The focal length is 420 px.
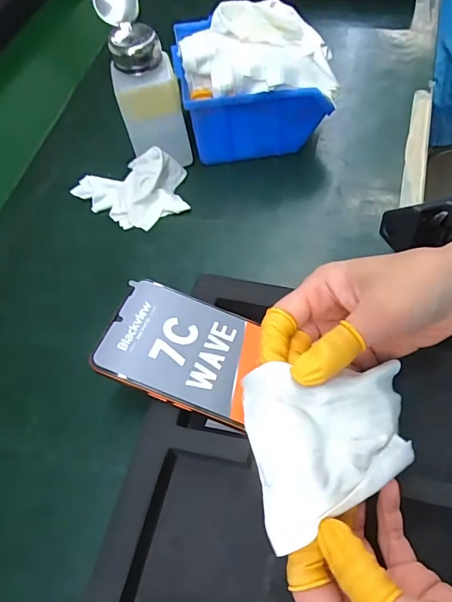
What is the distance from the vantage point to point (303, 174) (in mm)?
431

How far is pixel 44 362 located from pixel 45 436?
0.195 feet

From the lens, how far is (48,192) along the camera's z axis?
0.438 meters

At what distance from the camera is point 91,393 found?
0.323 metres

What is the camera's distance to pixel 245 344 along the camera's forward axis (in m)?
0.291

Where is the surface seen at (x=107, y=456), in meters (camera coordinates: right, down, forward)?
(-0.083, 0.111, 0.293)

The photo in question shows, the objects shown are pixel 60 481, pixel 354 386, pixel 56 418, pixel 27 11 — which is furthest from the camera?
pixel 27 11

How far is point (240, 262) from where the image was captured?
1.259 ft

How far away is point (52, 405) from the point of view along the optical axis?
320mm

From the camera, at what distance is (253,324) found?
0.299m

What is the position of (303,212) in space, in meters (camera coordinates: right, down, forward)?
(0.073, -0.078, 0.405)

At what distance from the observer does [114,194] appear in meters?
0.415

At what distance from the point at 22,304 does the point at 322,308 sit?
0.831ft

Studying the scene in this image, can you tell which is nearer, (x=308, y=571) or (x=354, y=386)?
(x=308, y=571)

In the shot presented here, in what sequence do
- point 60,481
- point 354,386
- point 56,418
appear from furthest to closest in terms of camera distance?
point 56,418, point 60,481, point 354,386

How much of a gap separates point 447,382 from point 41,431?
0.969 ft

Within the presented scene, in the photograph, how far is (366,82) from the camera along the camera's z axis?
49.1 cm

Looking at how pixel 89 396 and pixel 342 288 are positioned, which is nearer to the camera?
pixel 342 288

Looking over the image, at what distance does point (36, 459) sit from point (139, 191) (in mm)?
242

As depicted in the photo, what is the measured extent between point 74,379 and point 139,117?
8.99 inches

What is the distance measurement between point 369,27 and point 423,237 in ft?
1.280

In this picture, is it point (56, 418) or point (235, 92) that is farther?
point (235, 92)

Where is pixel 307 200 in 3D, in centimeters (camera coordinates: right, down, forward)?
(7.9, -9.1, 41.3)
